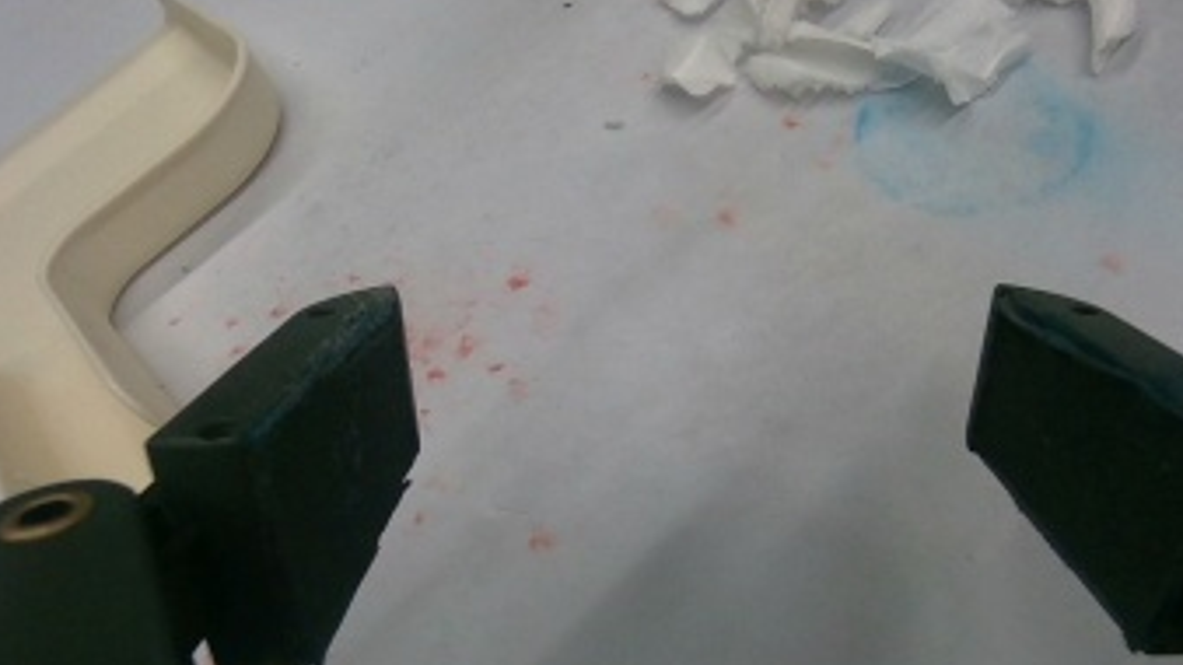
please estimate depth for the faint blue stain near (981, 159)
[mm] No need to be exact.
148 millimetres
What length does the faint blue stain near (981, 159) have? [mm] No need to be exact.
46 millimetres
